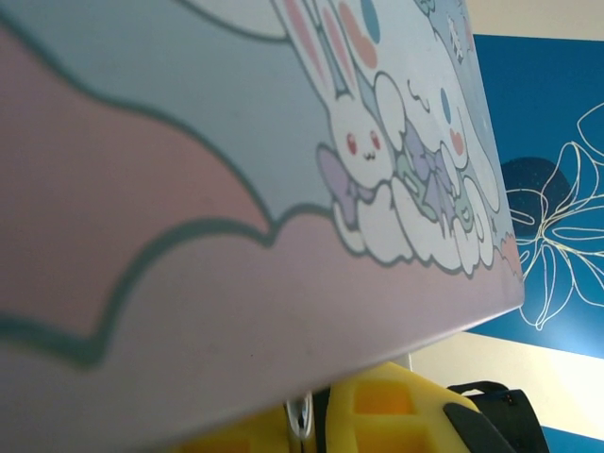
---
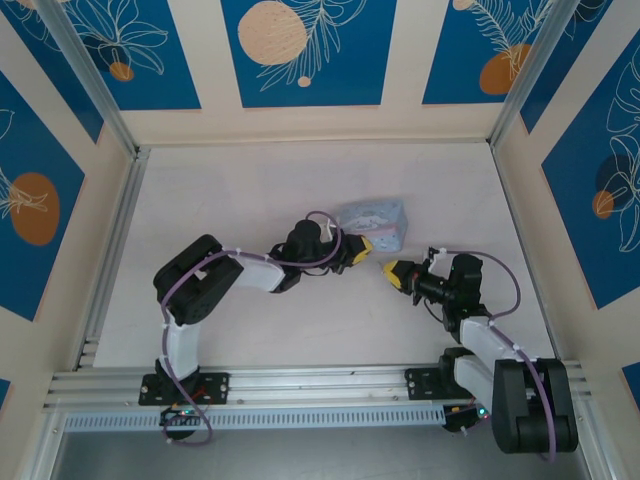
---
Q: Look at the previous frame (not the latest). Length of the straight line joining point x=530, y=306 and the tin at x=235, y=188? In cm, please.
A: 59.8 cm
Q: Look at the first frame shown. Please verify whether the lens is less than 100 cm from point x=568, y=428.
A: yep
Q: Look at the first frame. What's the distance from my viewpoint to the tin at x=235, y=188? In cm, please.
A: 5.0 cm
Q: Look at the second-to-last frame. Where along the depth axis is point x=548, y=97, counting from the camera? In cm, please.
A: 48.8 cm
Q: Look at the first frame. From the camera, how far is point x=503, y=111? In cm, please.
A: 50.2 cm
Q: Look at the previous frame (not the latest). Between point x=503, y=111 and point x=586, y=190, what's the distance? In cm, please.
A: 15.2 cm
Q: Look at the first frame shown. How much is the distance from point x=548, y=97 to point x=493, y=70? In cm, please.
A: 8.1 cm
